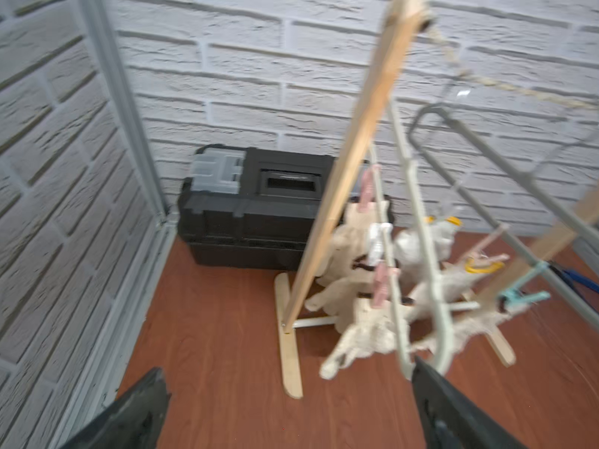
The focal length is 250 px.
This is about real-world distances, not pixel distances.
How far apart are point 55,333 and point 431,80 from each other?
0.745 meters

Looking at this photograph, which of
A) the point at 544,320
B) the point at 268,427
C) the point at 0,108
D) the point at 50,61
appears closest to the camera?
the point at 0,108

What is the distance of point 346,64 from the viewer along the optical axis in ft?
1.593

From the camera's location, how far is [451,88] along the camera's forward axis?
1.739 feet

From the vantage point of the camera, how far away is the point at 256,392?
415 millimetres

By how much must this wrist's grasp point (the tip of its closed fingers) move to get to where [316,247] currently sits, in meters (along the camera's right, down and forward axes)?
(0.024, -0.026, 0.220)

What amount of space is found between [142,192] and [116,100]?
0.179 m

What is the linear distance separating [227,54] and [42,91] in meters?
0.277

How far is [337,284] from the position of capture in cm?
40.9

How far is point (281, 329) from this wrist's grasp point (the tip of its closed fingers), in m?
0.410

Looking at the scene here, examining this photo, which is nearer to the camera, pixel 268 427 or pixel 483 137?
pixel 268 427

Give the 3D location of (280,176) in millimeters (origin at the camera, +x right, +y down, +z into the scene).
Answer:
(-39, -89, 506)

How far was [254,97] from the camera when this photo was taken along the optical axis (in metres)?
0.516

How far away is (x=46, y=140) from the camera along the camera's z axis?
31.2 cm

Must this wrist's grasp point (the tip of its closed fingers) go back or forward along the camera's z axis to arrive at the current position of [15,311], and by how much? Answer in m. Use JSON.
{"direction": "forward", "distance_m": 0.186}

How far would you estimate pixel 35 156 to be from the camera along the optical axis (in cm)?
29.8

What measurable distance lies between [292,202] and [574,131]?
0.682 m

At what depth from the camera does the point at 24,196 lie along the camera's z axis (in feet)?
0.938

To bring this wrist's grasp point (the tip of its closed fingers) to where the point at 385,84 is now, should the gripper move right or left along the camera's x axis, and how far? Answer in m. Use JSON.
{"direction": "right", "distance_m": 0.060}

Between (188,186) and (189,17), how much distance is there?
0.261 metres

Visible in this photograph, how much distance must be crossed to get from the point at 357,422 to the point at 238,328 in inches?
9.90

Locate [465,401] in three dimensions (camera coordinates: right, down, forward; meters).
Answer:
(0.048, 0.048, 0.073)

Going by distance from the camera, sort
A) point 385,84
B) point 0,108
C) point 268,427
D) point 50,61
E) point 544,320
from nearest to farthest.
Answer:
1. point 385,84
2. point 0,108
3. point 50,61
4. point 268,427
5. point 544,320

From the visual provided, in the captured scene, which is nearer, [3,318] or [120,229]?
[3,318]

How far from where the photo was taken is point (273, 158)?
0.540 meters

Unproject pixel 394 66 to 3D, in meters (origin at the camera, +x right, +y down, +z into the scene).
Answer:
(0.061, -0.094, 0.166)

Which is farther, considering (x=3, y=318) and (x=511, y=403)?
(x=511, y=403)
